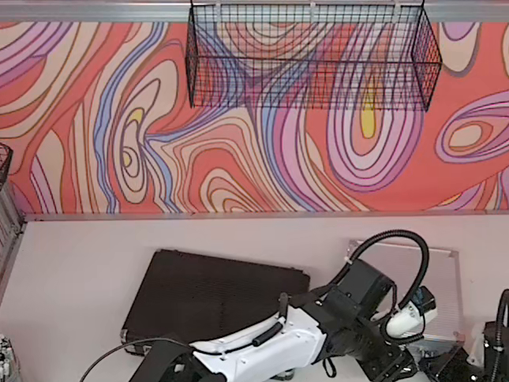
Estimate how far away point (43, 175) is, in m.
1.180
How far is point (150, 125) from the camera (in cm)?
109.4
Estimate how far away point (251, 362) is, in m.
0.596
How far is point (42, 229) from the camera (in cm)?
123.0
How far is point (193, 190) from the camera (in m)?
1.209
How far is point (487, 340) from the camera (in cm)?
79.4
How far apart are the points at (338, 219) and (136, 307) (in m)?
0.491
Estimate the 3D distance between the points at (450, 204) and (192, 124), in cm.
57.4
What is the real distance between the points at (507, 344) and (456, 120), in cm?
50.8
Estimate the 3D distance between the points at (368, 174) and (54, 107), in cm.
62.0
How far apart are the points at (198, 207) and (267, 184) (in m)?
0.161
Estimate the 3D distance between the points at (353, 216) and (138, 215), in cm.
46.7
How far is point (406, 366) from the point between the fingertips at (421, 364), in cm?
16.6
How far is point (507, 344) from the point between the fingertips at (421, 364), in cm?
23.5
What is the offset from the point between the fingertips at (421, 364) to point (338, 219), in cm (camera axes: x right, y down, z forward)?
-10.7, -27.2, 27.3
